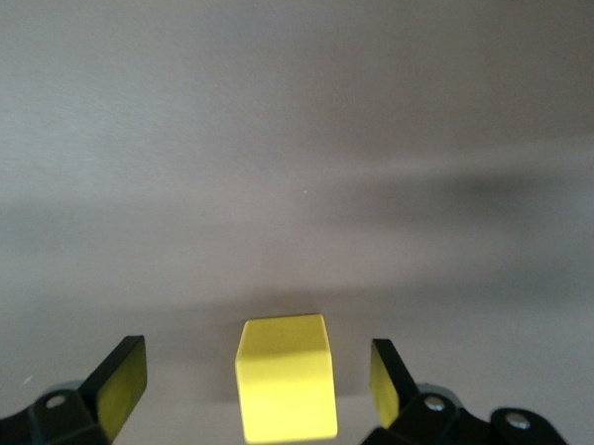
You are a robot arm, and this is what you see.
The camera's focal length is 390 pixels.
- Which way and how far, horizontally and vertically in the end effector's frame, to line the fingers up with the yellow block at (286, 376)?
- It's 1.1 cm to the right and 2.9 cm down.
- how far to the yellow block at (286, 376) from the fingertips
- That's about 4.1 cm.
